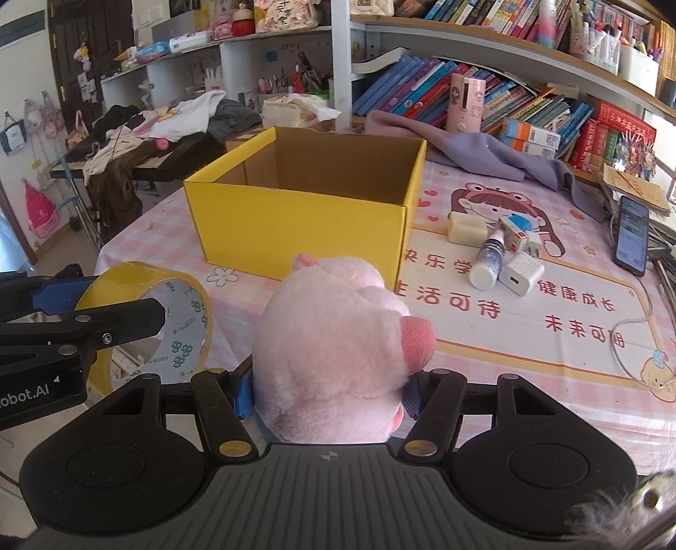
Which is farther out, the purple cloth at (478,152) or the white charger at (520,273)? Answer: The purple cloth
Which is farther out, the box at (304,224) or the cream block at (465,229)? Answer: The cream block
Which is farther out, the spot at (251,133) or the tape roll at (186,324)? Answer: The spot at (251,133)
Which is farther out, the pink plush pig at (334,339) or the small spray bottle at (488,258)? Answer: The small spray bottle
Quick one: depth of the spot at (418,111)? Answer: 0.710 m
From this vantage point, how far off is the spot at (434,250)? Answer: 0.399 m
